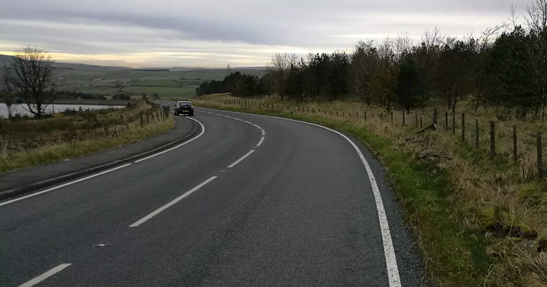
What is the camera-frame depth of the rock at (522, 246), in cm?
475.0
